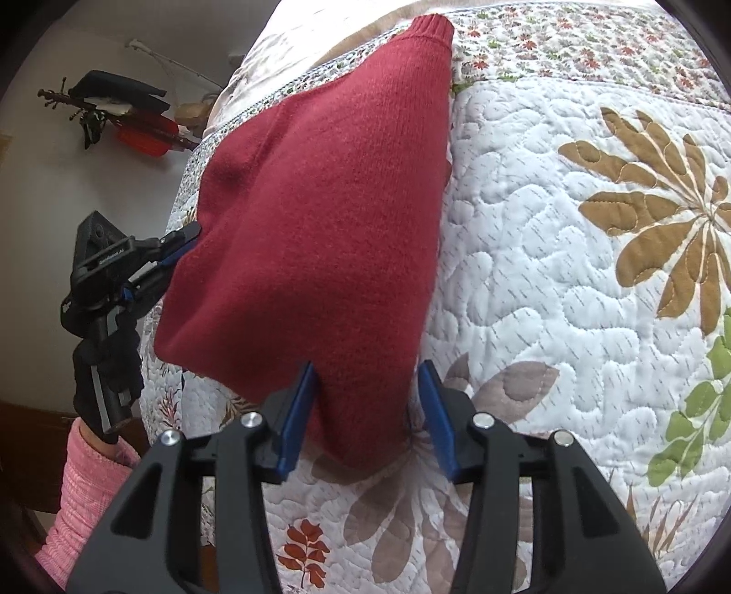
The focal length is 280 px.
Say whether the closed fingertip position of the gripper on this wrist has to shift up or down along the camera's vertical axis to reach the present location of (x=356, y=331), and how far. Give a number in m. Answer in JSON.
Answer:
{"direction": "up", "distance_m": 0.024}

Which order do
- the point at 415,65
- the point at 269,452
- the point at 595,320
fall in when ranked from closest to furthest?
the point at 269,452, the point at 595,320, the point at 415,65

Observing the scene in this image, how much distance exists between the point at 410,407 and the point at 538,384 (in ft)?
0.221

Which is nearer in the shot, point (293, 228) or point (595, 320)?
point (595, 320)

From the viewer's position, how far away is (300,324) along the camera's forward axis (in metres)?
0.127

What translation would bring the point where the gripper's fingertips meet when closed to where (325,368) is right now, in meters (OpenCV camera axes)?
(-0.020, -0.007, -0.009)

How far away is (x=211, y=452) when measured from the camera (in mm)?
66

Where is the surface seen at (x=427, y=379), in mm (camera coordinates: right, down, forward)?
(23, 31, 104)

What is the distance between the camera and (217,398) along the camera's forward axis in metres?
0.234

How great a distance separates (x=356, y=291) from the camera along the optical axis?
0.115 metres

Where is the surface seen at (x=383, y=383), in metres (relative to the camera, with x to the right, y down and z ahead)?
(0.007, 0.035, 0.115)

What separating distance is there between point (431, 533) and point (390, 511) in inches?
1.16

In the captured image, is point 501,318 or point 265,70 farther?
point 265,70

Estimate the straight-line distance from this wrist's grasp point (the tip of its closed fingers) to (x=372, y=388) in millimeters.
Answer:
15

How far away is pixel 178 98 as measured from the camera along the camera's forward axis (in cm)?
136.8

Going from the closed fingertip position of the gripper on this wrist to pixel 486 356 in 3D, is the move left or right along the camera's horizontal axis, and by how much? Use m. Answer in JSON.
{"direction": "right", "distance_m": 0.055}

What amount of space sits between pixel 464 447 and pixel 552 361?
0.066 meters

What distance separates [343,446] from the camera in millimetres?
123

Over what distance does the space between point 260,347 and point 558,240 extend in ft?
0.533

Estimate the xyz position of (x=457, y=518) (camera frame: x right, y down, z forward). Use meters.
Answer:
(0.048, 0.116, 0.111)

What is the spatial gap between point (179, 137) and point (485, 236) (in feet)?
6.844

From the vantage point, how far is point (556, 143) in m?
0.116

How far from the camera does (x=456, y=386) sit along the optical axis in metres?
0.130

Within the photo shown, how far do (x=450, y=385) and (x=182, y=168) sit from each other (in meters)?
2.305

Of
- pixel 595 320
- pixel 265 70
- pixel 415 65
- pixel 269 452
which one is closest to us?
pixel 269 452

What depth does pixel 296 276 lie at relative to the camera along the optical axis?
0.406 ft
